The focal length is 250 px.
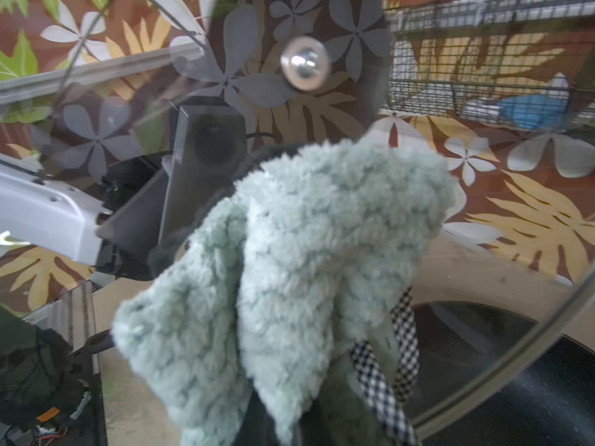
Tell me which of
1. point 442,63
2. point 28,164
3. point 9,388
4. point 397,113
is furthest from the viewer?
point 397,113

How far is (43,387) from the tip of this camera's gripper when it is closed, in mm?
437

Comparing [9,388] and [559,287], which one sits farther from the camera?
[559,287]

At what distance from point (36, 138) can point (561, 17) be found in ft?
1.928

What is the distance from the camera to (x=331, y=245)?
64 millimetres

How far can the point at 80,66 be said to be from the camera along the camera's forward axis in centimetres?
44.4

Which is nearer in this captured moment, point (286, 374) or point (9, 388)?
point (286, 374)

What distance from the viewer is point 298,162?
0.212 feet

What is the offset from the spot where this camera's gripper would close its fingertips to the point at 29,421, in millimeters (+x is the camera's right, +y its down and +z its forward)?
(-360, 202, 221)

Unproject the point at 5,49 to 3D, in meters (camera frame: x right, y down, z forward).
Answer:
(-0.482, -0.266, 0.378)

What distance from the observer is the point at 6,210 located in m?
0.182

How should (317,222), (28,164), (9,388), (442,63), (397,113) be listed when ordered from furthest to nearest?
(397,113) > (442,63) > (9,388) > (28,164) > (317,222)

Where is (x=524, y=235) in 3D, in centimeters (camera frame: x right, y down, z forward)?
(43.7, 2.3, 51.6)

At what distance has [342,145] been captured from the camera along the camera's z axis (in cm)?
6.7

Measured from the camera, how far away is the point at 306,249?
2.42 inches

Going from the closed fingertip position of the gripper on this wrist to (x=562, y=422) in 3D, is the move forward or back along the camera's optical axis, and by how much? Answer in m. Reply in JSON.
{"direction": "forward", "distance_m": 0.219}

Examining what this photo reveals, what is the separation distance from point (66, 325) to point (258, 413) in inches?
27.01

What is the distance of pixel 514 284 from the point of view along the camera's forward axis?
0.487m

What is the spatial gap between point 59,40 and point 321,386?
2.136 feet

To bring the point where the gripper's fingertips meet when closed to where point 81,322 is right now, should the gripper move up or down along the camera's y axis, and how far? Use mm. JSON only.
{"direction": "down", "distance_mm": 152}

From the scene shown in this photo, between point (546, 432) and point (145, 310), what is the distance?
468 mm

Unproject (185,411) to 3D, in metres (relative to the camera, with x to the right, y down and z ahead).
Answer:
(-0.029, 0.045, 0.062)

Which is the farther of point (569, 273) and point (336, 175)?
point (569, 273)

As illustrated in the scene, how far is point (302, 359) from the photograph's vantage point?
0.064 m

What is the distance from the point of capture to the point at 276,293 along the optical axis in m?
0.063

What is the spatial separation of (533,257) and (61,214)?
0.732 metres

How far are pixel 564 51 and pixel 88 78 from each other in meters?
0.771
